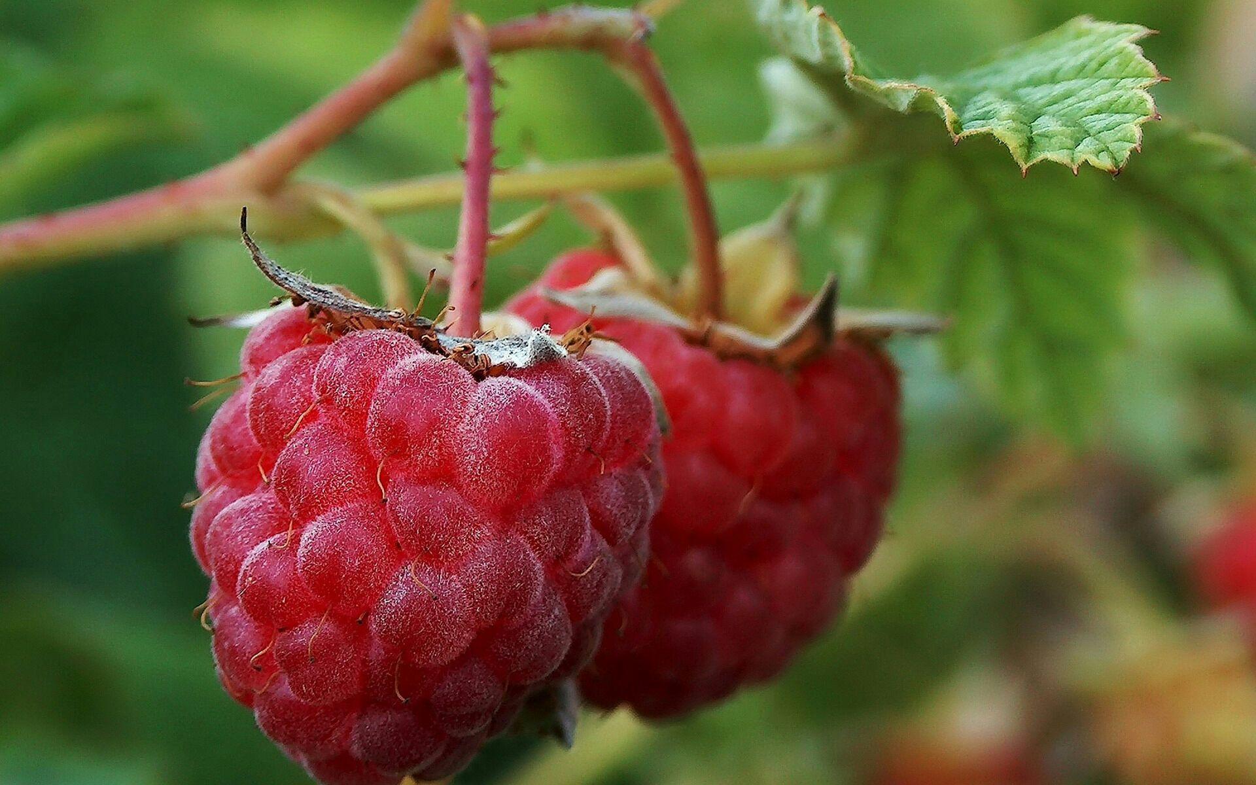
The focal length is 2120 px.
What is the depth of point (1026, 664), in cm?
16.6
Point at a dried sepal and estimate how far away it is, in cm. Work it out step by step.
Location: (408, 323)
Edges: (252, 260), (581, 350)
Apparent size = √((581 - 252)² + (350 - 260)²) = 341 px
Real size ≈ 1.3 cm
Distance = focal length × real size / apparent size = 2120 × 1.3 / 341 = 8.1 cm
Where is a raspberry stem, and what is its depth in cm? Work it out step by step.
Location: (475, 178)
Edges: (468, 334), (477, 20)
Apparent size = √((477 - 468)² + (334 - 20)²) = 314 px
Real size ≈ 1.3 cm
Distance = focal length × real size / apparent size = 2120 × 1.3 / 314 = 8.8 cm
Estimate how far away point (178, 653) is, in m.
0.149
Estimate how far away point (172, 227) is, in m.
0.100
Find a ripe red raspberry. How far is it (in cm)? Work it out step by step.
Location: (740, 507)
Edges: (706, 704), (767, 368)
Apparent size = √((767 - 706)² + (704 - 368)²) = 341 px
Real size ≈ 1.5 cm
Distance = focal length × real size / apparent size = 2120 × 1.5 / 341 = 9.3 cm
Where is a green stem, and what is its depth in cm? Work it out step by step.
Location: (611, 176)
Edges: (362, 199), (848, 154)
Apparent size = √((848 - 362)² + (199 - 154)²) = 488 px
Real size ≈ 2.3 cm
Distance = focal length × real size / apparent size = 2120 × 2.3 / 488 = 10.0 cm
